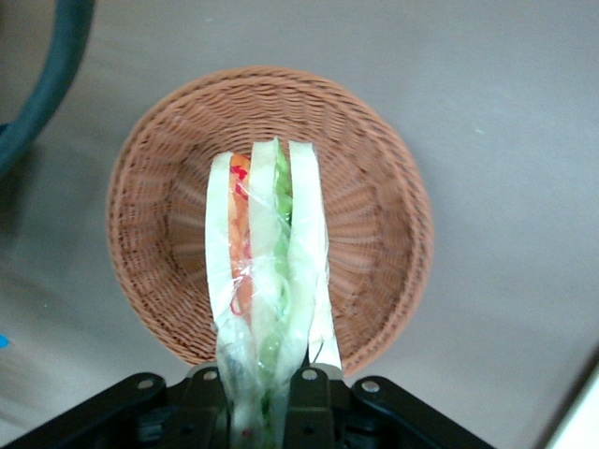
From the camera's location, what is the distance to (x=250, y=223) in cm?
15.0

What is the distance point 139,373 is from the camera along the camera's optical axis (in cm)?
11.5

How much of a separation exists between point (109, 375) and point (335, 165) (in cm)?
38.0

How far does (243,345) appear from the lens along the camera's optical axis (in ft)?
0.41

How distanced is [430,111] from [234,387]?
0.955ft

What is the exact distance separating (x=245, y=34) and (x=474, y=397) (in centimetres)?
42.9

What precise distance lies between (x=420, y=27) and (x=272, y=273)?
0.915 ft

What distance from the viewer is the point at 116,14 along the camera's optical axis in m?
0.35

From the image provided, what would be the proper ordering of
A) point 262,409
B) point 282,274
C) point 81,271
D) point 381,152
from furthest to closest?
point 81,271 > point 381,152 > point 282,274 > point 262,409

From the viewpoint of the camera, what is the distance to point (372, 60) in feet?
1.05

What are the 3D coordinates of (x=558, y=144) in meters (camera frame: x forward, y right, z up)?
(0.313, 0.223, 0.074)

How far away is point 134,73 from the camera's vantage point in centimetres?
35.6

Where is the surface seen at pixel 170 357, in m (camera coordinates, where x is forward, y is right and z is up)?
(0.429, -0.156, -0.152)

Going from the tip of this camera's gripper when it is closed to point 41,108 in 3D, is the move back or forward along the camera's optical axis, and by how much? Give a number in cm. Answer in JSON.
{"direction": "forward", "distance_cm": 4.1}

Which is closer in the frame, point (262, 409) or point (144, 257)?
point (262, 409)

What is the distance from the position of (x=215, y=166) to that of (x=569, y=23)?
316 millimetres

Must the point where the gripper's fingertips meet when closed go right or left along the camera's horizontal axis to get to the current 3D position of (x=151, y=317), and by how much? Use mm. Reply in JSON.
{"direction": "left", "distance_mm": 136}

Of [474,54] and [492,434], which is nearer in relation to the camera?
[474,54]

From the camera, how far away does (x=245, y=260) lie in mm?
143

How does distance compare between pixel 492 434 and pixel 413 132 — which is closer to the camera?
pixel 413 132

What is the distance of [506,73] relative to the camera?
0.31m

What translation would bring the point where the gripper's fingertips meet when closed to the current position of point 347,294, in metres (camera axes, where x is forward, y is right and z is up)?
(0.195, 0.057, -0.012)

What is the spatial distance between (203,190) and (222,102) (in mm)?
91

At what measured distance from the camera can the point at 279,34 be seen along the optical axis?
328 mm

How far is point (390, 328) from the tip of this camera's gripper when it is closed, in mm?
179

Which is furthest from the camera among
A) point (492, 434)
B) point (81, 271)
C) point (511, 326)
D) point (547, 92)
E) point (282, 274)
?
point (81, 271)

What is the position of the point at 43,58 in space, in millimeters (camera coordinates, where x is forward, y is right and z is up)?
(367, -263, 174)
